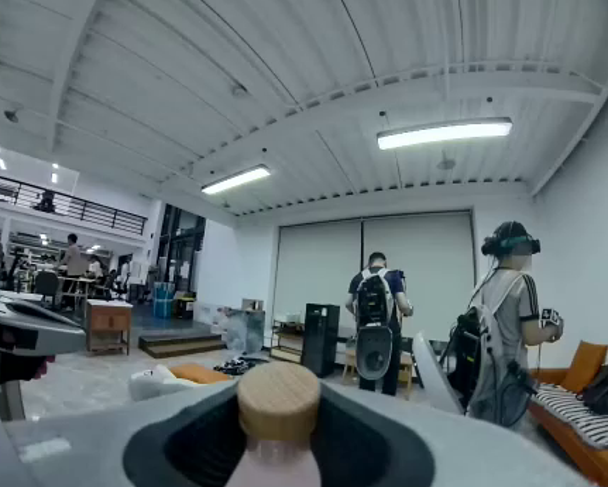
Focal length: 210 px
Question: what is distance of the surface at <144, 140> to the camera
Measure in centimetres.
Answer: 228.3 cm, roughly.

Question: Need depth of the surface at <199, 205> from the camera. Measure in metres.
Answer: That's 4.219 m.

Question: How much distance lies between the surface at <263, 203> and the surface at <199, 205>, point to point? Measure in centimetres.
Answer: Close to 137.6 cm.

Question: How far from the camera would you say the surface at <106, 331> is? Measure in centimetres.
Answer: Roughly 224.7 cm from the viewpoint.

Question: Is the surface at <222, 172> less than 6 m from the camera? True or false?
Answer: True.

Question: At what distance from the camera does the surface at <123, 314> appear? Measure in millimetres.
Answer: Estimated at 2431 mm.

